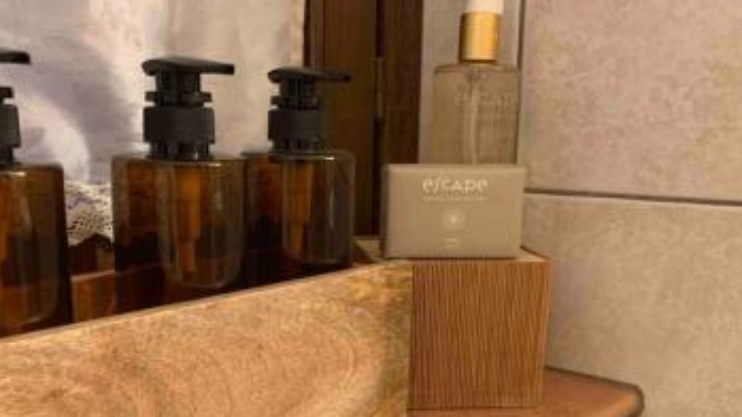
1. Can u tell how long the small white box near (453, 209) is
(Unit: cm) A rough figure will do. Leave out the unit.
9
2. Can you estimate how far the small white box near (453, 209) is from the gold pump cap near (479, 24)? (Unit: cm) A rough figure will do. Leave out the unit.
14
